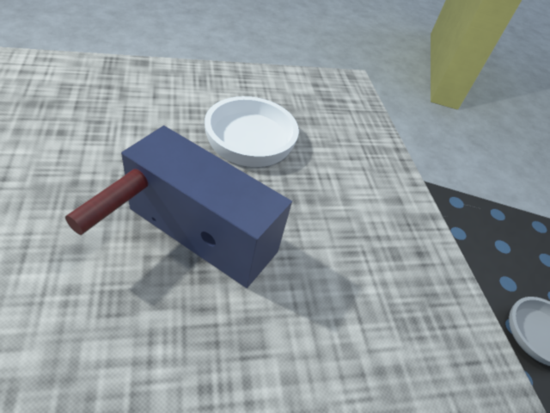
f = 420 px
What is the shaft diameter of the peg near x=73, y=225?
approximately 1.4 cm

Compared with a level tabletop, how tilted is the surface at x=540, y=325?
approximately 0°

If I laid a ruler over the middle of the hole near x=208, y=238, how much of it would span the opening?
approximately 1.2 cm

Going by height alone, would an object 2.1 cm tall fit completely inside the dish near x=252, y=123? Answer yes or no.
no

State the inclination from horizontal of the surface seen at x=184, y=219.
approximately 90°

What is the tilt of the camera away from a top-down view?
approximately 42°

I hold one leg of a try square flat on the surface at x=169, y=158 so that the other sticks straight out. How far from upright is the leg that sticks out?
approximately 0°

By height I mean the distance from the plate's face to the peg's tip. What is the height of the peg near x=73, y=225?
approximately 5.2 cm

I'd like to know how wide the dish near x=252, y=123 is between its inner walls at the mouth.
approximately 7.5 cm

